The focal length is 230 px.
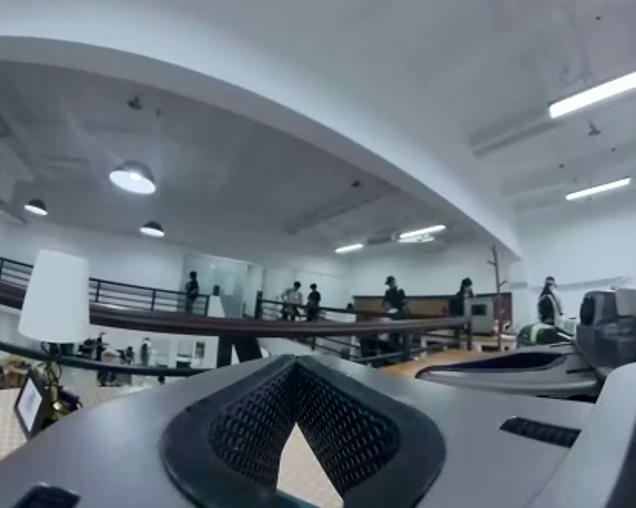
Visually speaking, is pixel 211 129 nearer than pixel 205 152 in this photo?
Yes

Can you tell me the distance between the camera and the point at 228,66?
101.7 centimetres

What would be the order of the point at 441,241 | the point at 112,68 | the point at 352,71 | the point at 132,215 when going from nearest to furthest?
the point at 112,68 → the point at 352,71 → the point at 132,215 → the point at 441,241

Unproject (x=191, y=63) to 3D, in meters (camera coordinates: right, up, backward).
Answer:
(-0.636, 1.000, -0.883)

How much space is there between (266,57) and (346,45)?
1.123 m

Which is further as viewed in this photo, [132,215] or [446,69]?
[132,215]

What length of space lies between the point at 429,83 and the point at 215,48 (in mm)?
2571

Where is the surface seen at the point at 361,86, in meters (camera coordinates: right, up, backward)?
(0.419, 1.463, -1.772)

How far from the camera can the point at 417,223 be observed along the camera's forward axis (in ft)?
18.427

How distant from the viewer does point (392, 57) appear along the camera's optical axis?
2.116 m

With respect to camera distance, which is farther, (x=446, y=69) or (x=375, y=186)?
(x=375, y=186)

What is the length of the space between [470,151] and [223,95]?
374.1cm

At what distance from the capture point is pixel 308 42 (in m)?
1.509

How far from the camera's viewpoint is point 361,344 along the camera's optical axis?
12.390ft

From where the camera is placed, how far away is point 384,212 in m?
5.224

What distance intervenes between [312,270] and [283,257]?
89.2 cm

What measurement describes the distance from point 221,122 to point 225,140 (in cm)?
37.6

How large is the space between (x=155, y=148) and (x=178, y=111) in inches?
35.76

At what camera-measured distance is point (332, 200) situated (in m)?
5.003

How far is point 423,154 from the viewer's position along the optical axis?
214.5 cm

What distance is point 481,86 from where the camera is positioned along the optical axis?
88.36 inches

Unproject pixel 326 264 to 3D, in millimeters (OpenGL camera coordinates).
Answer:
(221, -278, -5995)

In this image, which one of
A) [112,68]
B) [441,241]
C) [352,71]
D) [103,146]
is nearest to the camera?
[112,68]
